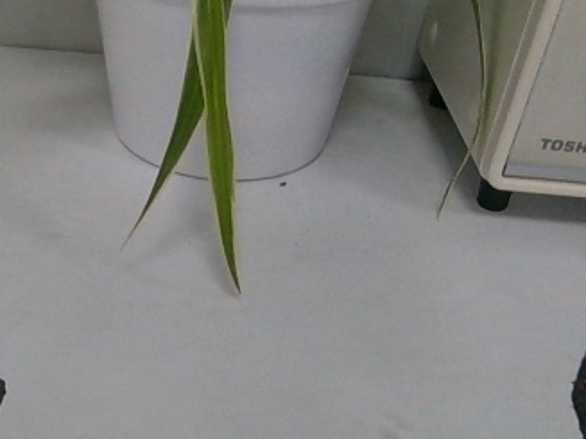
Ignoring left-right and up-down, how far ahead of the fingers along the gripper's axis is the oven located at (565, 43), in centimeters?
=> Estimated 24.8 centimeters.
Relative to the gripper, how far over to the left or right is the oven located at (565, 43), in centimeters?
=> Looks like 15.6 centimeters to the right.
